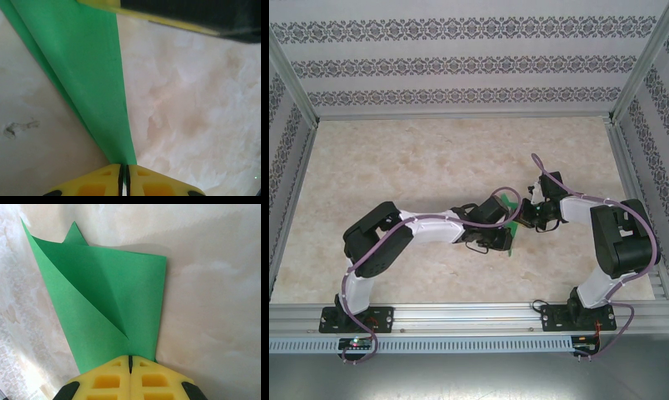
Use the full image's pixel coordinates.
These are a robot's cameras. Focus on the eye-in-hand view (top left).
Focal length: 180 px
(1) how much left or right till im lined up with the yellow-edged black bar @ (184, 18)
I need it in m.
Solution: Right: 0.016 meters
